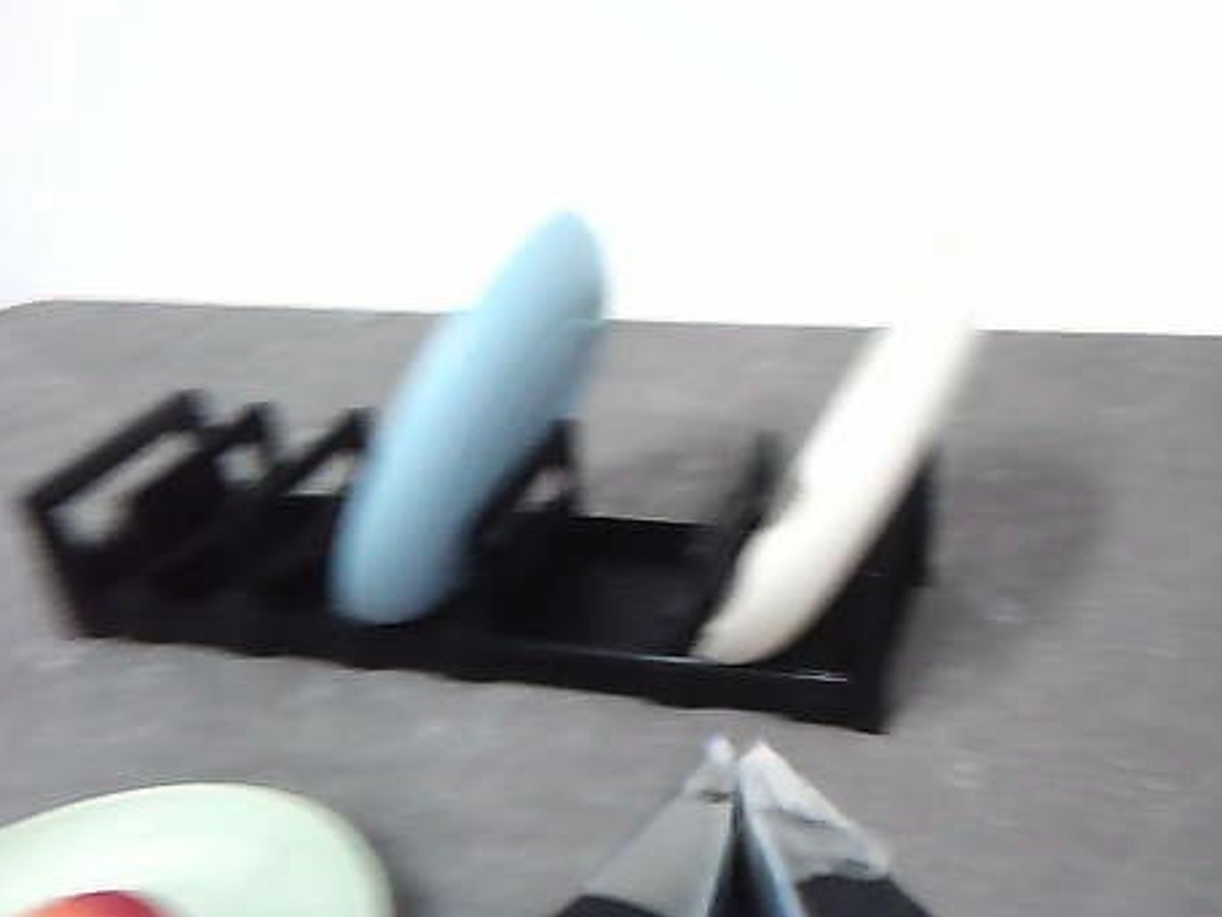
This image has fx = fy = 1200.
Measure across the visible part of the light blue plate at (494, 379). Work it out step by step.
Physical size ≈ 18.4 cm
Edge pixels: (346, 616), (588, 230)
Size in the image = sqrt((588 - 346)^2 + (616 - 230)^2) = 456 px
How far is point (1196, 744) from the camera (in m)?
0.457
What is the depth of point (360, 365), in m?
0.842
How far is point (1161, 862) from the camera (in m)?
0.411
